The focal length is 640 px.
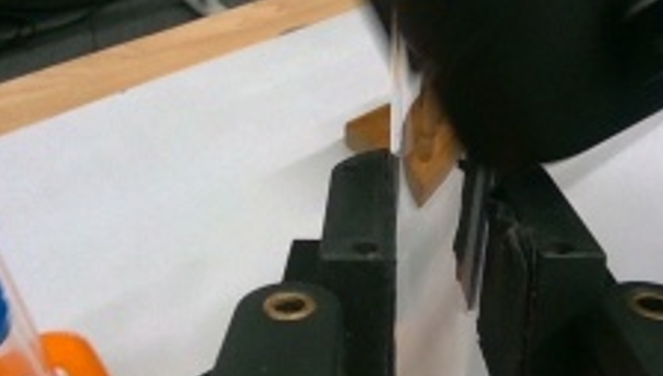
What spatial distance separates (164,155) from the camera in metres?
0.350

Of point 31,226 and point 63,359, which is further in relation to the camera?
point 31,226

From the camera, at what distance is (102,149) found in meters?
0.354

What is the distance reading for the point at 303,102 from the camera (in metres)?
0.386

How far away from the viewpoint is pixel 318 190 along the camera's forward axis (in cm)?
32.4

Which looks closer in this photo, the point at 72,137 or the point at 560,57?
the point at 560,57

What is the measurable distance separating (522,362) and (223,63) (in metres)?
0.375

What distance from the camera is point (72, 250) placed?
0.297 meters

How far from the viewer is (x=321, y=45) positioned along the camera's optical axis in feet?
1.444

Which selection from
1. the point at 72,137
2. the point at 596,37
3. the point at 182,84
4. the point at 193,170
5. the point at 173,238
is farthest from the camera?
the point at 182,84

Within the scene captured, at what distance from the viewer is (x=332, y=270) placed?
0.237ft

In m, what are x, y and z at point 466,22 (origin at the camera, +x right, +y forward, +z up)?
(0.013, 0.059, 0.015)

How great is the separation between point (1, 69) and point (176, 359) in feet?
5.518

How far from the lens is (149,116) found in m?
0.378

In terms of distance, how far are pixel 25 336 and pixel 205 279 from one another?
0.136 meters

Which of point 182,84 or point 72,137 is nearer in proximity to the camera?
point 72,137

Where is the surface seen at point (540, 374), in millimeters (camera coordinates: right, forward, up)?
(24, 73, -22)

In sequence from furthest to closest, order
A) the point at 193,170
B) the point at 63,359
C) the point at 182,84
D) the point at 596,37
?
1. the point at 182,84
2. the point at 193,170
3. the point at 63,359
4. the point at 596,37

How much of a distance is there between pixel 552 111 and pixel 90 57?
465mm

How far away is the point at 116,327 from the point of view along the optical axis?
26.2 centimetres

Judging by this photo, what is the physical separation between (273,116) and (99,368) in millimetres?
207

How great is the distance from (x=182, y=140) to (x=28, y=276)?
109mm

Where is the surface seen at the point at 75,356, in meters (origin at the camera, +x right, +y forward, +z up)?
(-0.076, 0.196, -0.050)
